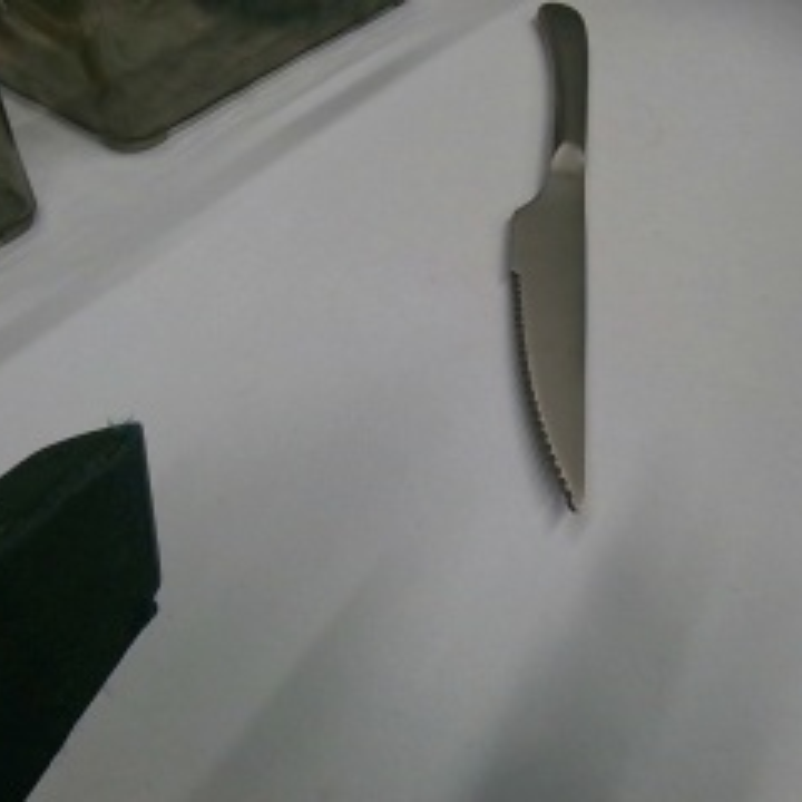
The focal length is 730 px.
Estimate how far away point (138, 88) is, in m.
0.197
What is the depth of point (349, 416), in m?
0.165
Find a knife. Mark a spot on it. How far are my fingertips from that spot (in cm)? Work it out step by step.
Where the fingertips would meet: at (506, 449), depth ≈ 11.4 cm
Knife: at (556, 332), depth ≈ 18.4 cm
Ahead = object depth - fingertip depth = 18.4 - 11.4 = 7.0 cm
Right of the fingertips ≈ 1.9 cm
Down from the fingertips ≈ -2.5 cm
Total distance = sqrt(ahead^2 + right^2 + down^2) = sqrt(7.0^2 + 1.9^2 + (-2.5)^2) = 7.7 cm
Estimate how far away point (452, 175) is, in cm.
22.4
